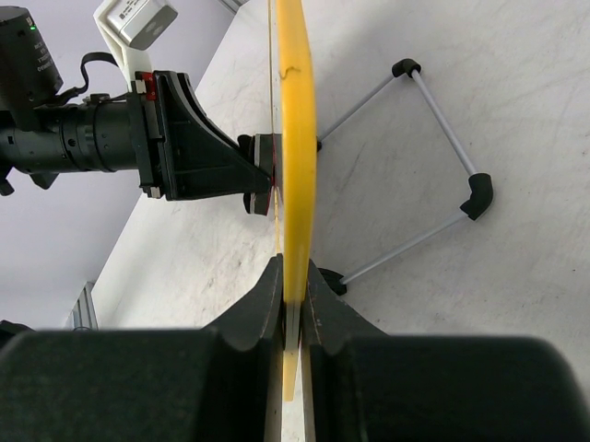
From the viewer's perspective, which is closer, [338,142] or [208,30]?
[338,142]

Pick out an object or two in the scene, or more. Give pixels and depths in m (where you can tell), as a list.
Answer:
- whiteboard [295, 138]: 0.065 m
- wire stand [442, 121]
- eraser [263, 152]: 0.317 m

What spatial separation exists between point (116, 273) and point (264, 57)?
0.471m

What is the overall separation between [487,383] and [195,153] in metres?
0.291

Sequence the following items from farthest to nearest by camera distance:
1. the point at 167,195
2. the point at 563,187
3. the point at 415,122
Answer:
1. the point at 167,195
2. the point at 415,122
3. the point at 563,187

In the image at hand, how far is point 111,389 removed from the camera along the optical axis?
0.030 metres

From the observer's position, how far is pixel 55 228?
74.0 centimetres

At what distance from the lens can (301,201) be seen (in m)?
0.069

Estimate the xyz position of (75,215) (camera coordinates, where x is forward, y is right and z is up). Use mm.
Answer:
(753, -467, 23)

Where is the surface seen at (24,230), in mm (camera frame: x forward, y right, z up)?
(712, -543, -10)

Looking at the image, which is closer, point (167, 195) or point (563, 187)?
point (563, 187)

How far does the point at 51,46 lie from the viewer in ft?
2.197

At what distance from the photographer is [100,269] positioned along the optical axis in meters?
0.807

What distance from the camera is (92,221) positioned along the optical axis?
77.3 cm

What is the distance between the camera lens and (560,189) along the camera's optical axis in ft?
0.550

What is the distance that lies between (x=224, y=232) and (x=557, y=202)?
0.320 meters

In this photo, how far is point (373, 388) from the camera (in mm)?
30

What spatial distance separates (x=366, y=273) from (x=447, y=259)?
2.17 inches
